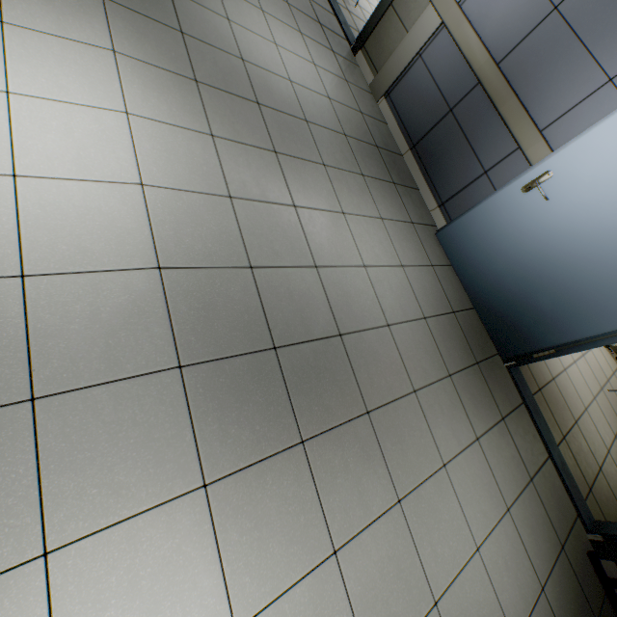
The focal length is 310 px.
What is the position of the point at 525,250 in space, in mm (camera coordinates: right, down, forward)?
(1910, -513, 2711)

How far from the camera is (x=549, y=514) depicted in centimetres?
250

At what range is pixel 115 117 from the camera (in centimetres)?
172

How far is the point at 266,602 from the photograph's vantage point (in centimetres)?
122

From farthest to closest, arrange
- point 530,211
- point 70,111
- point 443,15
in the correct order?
point 443,15
point 530,211
point 70,111

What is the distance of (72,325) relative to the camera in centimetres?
126

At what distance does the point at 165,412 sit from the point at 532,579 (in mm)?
2669

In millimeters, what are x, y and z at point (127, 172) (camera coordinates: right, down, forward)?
(-953, -719, 1626)

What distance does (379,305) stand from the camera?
2.35 m

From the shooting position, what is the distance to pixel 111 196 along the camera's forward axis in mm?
1536

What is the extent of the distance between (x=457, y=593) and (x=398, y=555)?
0.48 metres

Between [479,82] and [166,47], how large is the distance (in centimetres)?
280

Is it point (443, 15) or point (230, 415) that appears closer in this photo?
point (230, 415)

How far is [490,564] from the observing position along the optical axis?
1.94m

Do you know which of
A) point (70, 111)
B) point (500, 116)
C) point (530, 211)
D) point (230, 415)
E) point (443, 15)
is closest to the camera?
point (230, 415)

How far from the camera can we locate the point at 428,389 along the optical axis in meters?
2.27

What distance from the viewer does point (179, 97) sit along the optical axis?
2.04 meters

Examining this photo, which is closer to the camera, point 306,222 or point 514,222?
point 306,222

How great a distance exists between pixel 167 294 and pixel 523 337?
9.85 feet

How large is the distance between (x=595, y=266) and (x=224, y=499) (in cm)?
302

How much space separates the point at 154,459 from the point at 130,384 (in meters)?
0.31

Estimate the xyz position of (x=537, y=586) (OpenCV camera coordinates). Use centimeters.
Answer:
(155, 189, 209)
